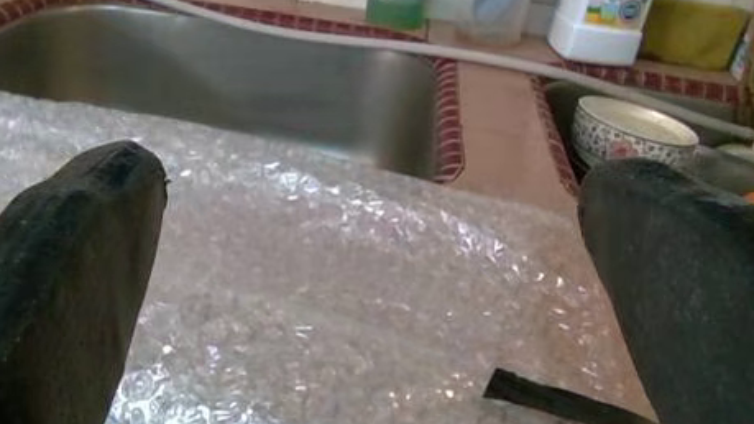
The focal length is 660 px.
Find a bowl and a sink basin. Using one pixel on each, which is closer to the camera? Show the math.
Bowl: pixel (610, 129), depth ~ 54.1 cm
Sink basin: pixel (358, 104), depth ~ 66.9 cm
Depths: 54.1 < 66.9
Answer: bowl
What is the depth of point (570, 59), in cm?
64.1
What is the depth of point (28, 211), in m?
0.074
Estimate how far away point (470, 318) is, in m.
0.260
